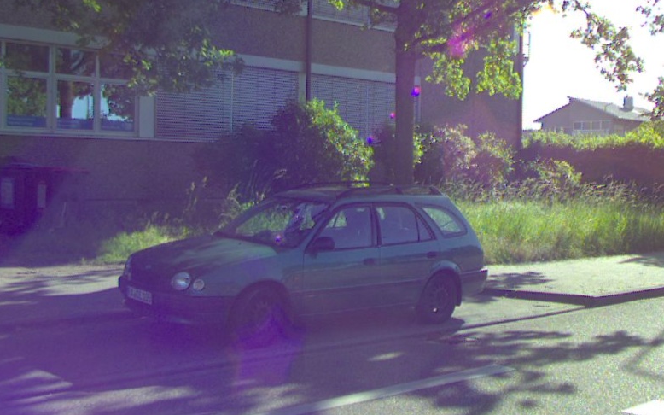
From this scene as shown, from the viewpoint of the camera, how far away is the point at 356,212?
9.13m

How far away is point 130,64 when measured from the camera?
34.7 feet

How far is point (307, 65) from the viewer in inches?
993

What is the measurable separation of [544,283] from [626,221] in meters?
6.80

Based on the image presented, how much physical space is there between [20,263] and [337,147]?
791 centimetres

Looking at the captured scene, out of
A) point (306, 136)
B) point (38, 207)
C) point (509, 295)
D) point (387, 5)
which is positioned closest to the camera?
point (509, 295)

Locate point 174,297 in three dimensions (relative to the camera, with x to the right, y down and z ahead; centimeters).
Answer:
(-139, 76, 747)

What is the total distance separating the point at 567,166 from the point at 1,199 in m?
17.0

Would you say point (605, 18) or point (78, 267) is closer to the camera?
point (78, 267)

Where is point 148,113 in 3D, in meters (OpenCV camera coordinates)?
(-4.77, -2.35, 21.94)

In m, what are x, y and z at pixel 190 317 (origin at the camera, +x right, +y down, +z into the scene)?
(-1.25, 0.93, 7.48)

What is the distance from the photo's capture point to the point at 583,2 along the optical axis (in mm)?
18448

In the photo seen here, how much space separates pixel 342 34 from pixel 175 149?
6.90 m

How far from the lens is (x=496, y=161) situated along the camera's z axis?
27.1m

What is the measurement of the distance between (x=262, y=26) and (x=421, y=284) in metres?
16.3

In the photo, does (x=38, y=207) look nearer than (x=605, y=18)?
Yes

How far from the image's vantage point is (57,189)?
15119 millimetres

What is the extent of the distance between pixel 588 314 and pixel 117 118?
48.0 ft

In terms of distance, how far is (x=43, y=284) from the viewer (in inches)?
394

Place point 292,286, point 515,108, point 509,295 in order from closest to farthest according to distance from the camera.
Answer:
point 292,286
point 509,295
point 515,108

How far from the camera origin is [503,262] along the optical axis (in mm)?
14398

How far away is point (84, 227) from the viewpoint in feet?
46.3

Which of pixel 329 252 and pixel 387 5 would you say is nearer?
pixel 329 252
